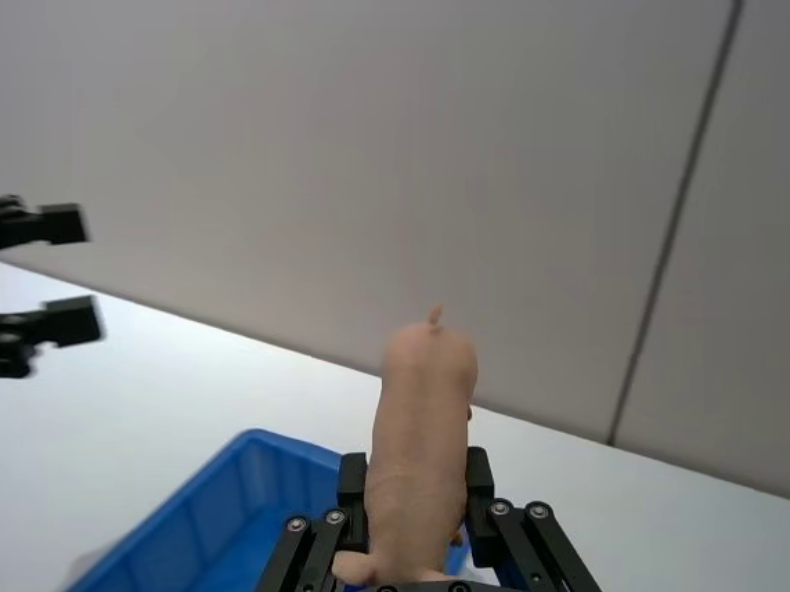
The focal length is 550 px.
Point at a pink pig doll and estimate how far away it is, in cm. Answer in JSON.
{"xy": [426, 443], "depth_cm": 14.9}
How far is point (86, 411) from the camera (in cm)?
50.9
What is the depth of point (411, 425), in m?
0.151
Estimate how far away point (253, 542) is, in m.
0.387
